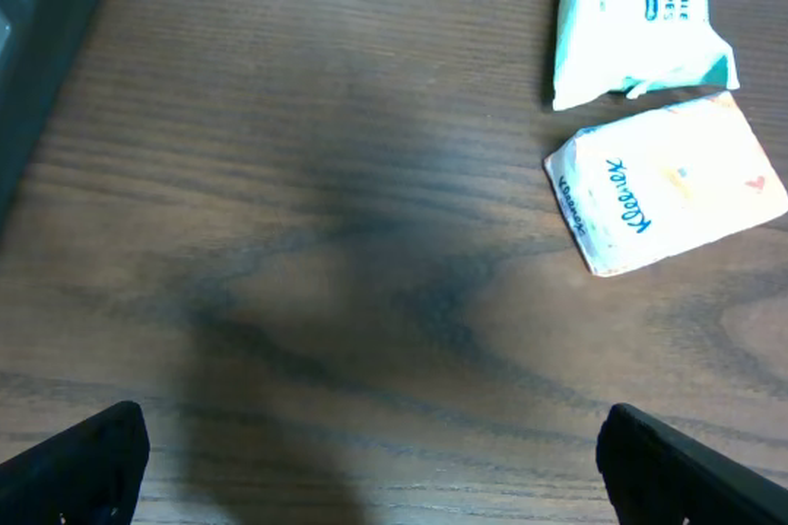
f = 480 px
> The green packet is the target. How far do I shift sideways and vertically to align?
(a) 108 millimetres to the right / 68 millimetres down
(b) 108 millimetres to the right / 68 millimetres up
(c) 108 millimetres to the left / 68 millimetres up
(d) 108 millimetres to the left / 68 millimetres down
(b)
> What advance is still needed to bring the fingertips level with the green packet?
(a) 135 millimetres
(b) 68 millimetres
(c) 96 millimetres
(a)
